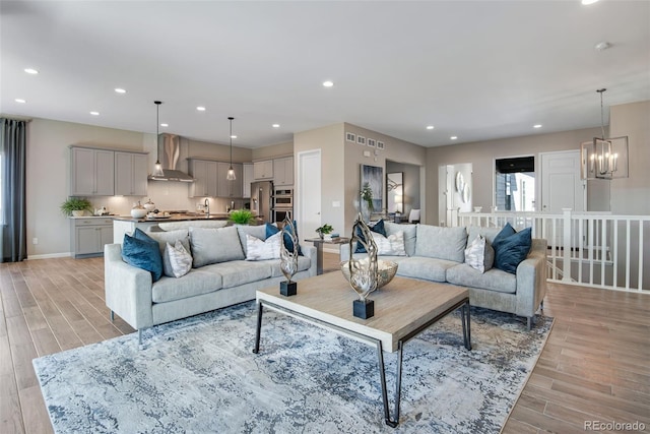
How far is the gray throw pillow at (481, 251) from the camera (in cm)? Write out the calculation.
Endpoints: (480, 234), (480, 272)
Physical size ≈ 37.7 cm
Size in the image = 272 - 234 = 38 px
Focal length ≈ 320 px
Depth = focal length * physical size / size in the image = 320 * 37.7 / 38 = 317.5 cm
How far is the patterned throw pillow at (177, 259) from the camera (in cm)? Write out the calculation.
Endpoints: (177, 240), (177, 277)
Physical size ≈ 34.7 cm
Size in the image = 277 - 240 = 37 px
Depth = focal length * physical size / size in the image = 320 * 34.7 / 37 = 300.1 cm
